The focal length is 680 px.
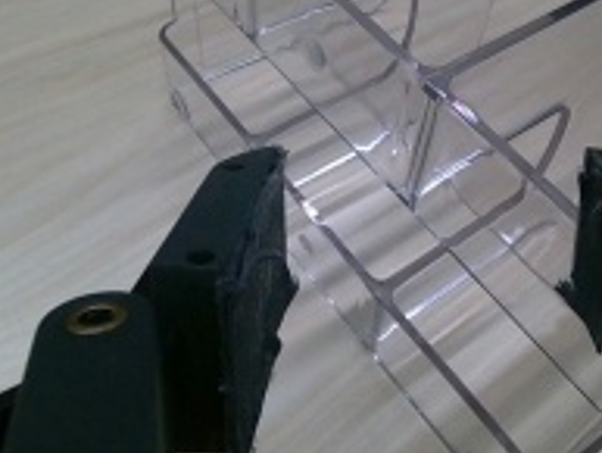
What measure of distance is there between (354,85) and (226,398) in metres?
0.113

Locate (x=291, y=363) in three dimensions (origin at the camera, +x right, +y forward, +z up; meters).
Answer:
(-0.003, 0.261, -0.051)

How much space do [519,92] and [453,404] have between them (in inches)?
5.01

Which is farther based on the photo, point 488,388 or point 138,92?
point 138,92

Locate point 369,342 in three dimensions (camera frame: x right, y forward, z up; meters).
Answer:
(0.027, 0.265, -0.044)

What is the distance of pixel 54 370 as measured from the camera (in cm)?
6.5

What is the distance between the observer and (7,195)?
0.299m

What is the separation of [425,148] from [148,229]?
0.163m

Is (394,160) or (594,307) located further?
(394,160)

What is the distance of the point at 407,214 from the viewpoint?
0.990 feet

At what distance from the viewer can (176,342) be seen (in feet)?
0.248

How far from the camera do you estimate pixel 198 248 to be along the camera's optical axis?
7.7cm

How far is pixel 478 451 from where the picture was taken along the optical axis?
0.243 m

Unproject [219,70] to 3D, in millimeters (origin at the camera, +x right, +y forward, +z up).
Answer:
(-40, 343, 79)

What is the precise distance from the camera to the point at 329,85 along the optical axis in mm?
187

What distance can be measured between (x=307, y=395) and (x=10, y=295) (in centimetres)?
11.9

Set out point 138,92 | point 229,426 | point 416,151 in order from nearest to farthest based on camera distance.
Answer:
point 229,426
point 416,151
point 138,92

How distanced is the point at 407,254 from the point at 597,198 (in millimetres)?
195

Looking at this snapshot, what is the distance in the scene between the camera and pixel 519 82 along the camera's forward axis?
173mm

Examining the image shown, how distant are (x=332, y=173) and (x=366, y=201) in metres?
0.022

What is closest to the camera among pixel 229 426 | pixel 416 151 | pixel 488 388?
pixel 229 426

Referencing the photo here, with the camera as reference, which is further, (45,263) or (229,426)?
(45,263)

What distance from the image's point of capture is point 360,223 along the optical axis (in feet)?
0.976
